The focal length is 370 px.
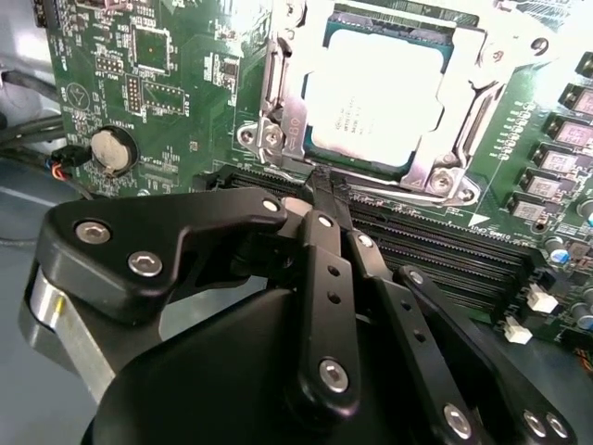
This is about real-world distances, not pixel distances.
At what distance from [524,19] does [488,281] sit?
0.338 feet

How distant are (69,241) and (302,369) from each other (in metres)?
0.047

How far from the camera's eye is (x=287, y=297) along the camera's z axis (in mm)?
87

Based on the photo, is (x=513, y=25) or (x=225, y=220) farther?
(x=513, y=25)

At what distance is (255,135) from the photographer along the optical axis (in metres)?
0.157

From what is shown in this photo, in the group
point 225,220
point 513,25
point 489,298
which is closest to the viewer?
point 225,220

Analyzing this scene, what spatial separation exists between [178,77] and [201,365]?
0.423ft

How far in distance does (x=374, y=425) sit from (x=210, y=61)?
0.451 ft

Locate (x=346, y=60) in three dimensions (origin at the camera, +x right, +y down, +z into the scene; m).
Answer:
(0.018, -0.055, 0.127)

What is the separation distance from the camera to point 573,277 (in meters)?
0.155

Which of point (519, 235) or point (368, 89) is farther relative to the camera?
point (519, 235)

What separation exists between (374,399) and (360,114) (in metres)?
0.097

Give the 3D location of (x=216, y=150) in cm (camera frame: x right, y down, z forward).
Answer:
(-3.6, -3.2, 16.7)

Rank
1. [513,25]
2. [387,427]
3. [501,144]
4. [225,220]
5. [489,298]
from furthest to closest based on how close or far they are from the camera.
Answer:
[489,298] → [501,144] → [513,25] → [225,220] → [387,427]

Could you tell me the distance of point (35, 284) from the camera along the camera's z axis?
2.83 inches

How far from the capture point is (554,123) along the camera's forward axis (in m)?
0.126

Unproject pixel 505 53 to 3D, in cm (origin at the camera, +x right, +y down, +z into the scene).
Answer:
(6.8, -5.4, 11.7)

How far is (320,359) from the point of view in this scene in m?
0.064

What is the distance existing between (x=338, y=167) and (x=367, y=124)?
0.022 metres

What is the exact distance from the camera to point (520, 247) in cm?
15.2

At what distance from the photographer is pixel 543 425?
3.03 inches

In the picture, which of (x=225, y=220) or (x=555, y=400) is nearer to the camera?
(x=225, y=220)

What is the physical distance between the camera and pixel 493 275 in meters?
0.160
